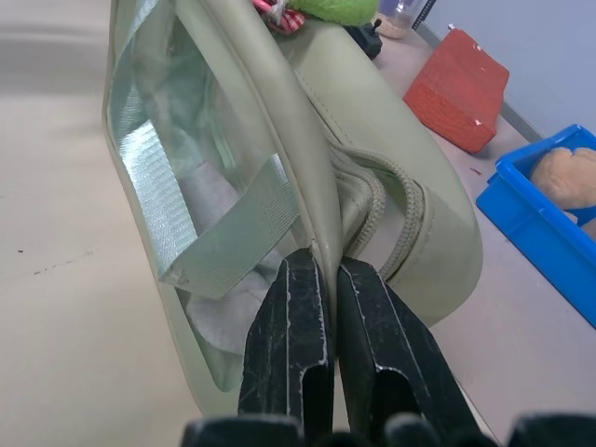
Input: From this vantage point, how far off is the spot at pixel column 143, row 203, in inches?
Output: roughly 7.3 inches
Input: From this vantage point, how far off is the spot at pixel column 82, row 216, in inches?
Output: roughly 9.1 inches
Input: From this vantage point, how far off is the spot at pixel column 347, row 127, in inches?
Output: roughly 5.2 inches
Input: From this vantage point, how far off is the spot at pixel column 345, row 146, in inches?
Output: roughly 4.6 inches
Input: From this vantage point, how far off is the spot at pixel column 182, row 176, in inches?
Output: roughly 7.6 inches
Input: From this vantage point, how far off is the spot at pixel column 450, row 99, in inches?
Output: roughly 17.9 inches
